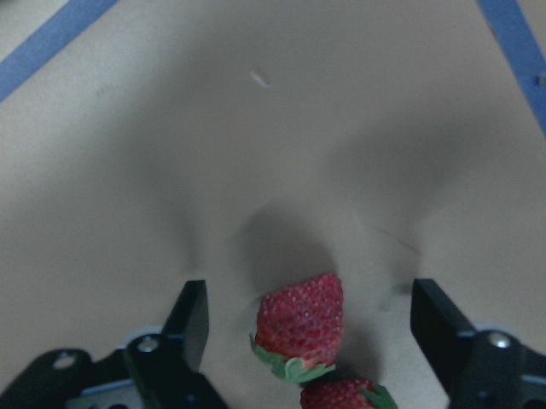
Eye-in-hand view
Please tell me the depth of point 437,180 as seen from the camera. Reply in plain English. 5.4 inches from the camera.
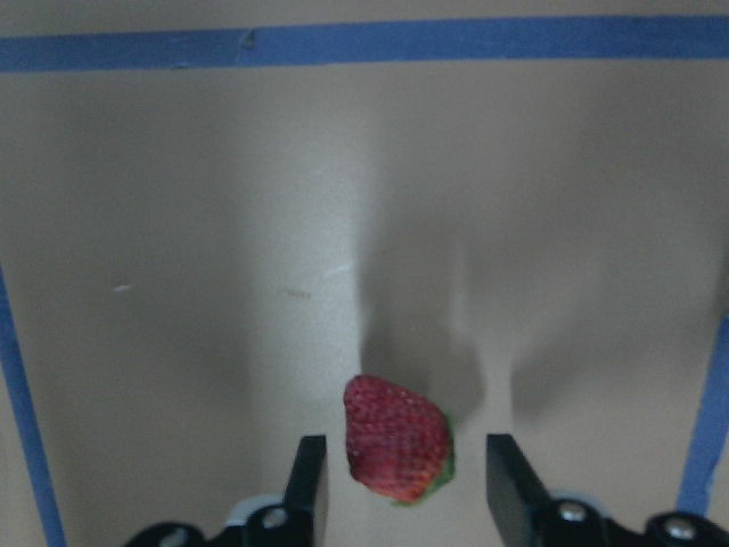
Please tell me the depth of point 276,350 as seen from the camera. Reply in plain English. 6.9 inches from the camera.
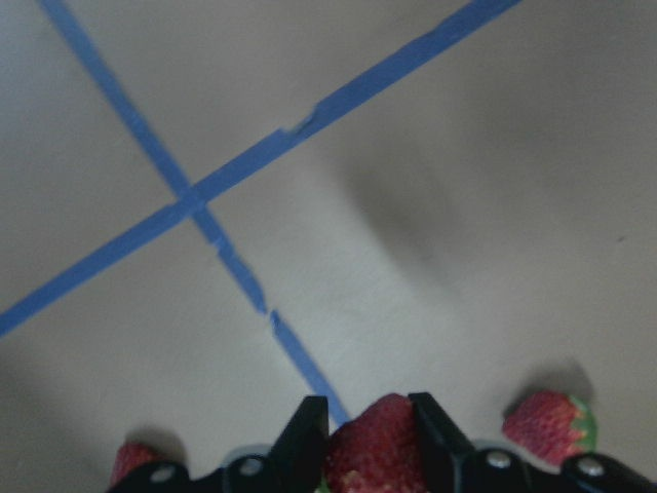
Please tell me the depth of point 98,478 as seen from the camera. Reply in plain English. 10.7 inches from the camera.
